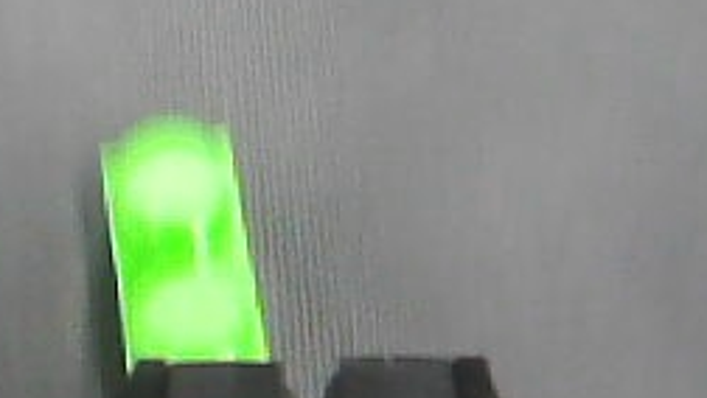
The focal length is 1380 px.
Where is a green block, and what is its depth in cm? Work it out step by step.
Position in the image: (189, 301)
Edge pixels: (114, 252), (245, 234)
Apparent size = sqrt((245 - 114)**2 + (252 - 234)**2) = 132 px
Physical size ~ 2.9 cm
Distance = focal length * physical size / apparent size = 1380 * 2.9 / 132 = 30.3 cm
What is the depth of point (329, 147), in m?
0.36
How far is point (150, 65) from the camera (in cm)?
36.8
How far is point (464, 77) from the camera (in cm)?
37.0
